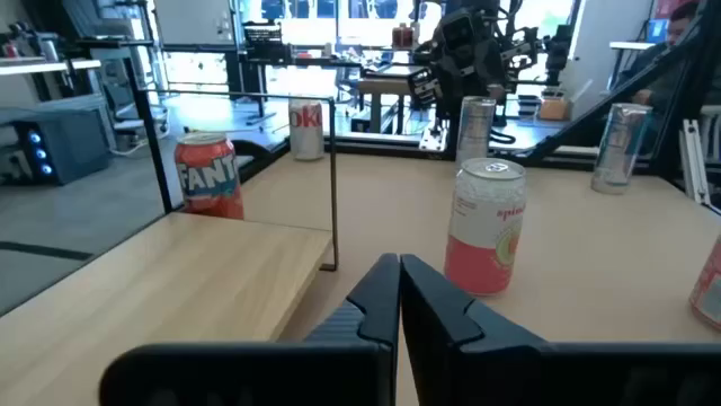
Question: whether the spot at <29, 190> is farther from the viewer than the spot at <447, 191>
Answer yes or no.
Answer: yes

Question: So how far away from us is the spot at <181, 193> in this picture? Tell me briefly.
Answer: 42 centimeters.

Question: Range to the spot at <658, 336>? Tell me briefly.
Answer: 30 centimeters from the camera.

Question: Give me the depth of the spot at <697, 115>. Tell me briefly.
Answer: It's about 60 centimeters away.

